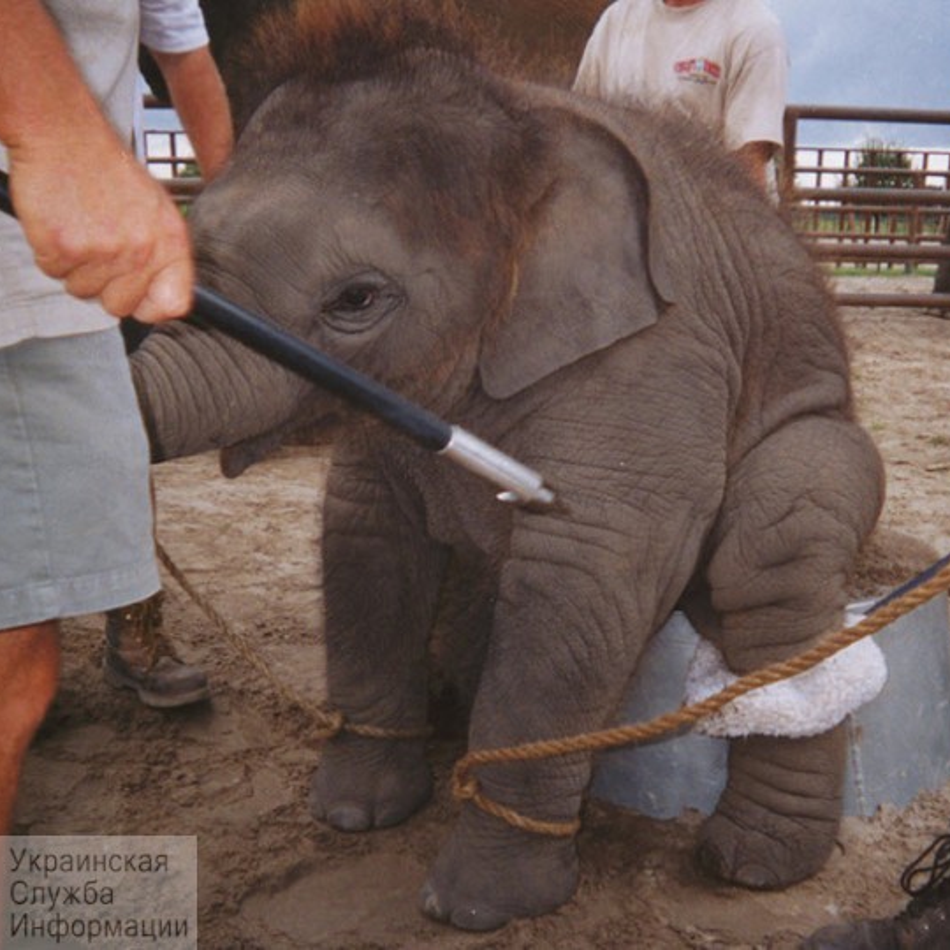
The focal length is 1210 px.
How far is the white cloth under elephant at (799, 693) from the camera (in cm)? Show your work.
Edges: (684, 688), (885, 686)
Real size ≈ 37.4 cm
Size in the image = √((885 − 684)² + (688 − 686)²) = 201 px
Depth = focal length × real size ÷ size in the image = 1210 × 37.4 ÷ 201 = 225.1 cm
